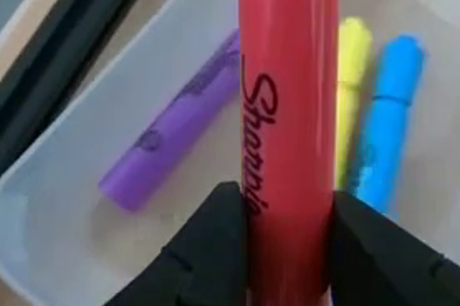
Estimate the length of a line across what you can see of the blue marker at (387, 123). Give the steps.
Physical span ~ 1.5 cm
Endpoints: (365, 120), (405, 127)
Span in the image = sqrt((405 - 365)**2 + (127 - 120)**2) = 41 px
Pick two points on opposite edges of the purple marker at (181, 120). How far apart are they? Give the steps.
Physical span ~ 1.6 cm
Endpoints: (166, 108), (199, 136)
Span in the image = sqrt((199 - 166)**2 + (136 - 108)**2) = 43 px
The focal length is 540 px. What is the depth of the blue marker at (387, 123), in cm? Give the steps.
Depth = focal length * physical span / span in the image = 540 * 1.5 / 41 = 19.8 cm
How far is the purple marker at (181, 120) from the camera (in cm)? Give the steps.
Depth = focal length * physical span / span in the image = 540 * 1.6 / 43 = 20.1 cm
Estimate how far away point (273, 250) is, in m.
0.084
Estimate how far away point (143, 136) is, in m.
0.198
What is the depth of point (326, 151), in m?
0.082
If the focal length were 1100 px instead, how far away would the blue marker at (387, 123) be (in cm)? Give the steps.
Depth = focal length * physical span / span in the image = 1100 * 1.5 / 41 = 40.2 cm
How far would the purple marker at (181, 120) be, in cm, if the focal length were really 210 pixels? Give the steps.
Depth = focal length * physical span / span in the image = 210 * 1.6 / 43 = 7.8 cm
